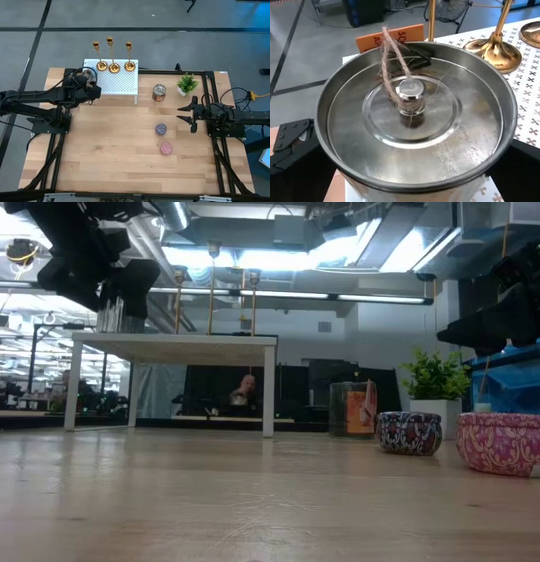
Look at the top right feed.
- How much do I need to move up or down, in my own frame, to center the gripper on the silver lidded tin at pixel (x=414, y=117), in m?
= up 0.017
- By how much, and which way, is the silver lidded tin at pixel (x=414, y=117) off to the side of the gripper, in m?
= right 0.001
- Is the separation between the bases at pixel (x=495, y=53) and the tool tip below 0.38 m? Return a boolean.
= True
